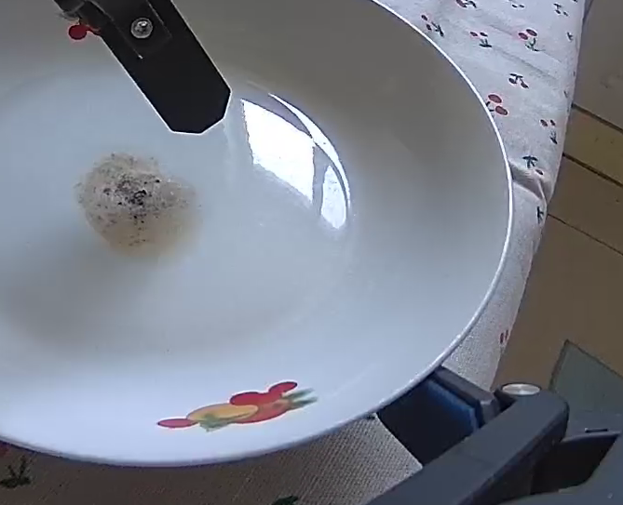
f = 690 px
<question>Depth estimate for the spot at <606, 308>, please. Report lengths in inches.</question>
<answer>39.4 in</answer>
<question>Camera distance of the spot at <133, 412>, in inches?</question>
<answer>4.6 in</answer>
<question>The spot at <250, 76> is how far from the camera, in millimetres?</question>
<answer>191 mm</answer>
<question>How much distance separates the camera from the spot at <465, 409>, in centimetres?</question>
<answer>10.7 cm</answer>
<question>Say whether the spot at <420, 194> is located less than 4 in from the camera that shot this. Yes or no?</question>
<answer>no</answer>
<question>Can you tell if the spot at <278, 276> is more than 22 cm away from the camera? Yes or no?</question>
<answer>no</answer>
